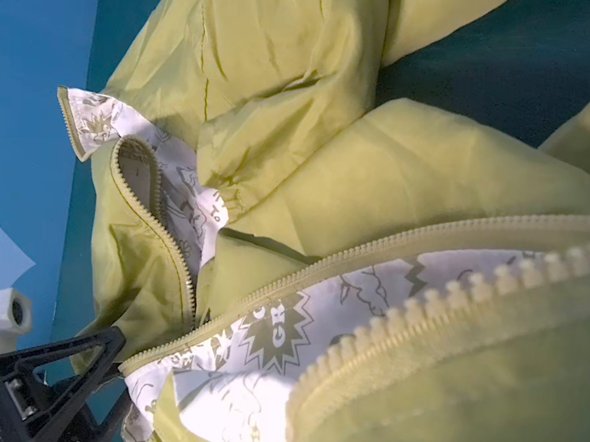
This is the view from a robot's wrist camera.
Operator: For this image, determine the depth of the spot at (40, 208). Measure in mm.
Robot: 672
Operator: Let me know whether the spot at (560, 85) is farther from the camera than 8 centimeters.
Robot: Yes.
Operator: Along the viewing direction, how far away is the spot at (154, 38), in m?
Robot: 0.38
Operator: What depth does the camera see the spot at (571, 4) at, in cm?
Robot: 20
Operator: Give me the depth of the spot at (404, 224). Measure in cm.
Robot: 18
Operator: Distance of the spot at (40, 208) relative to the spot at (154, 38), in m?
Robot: 0.41
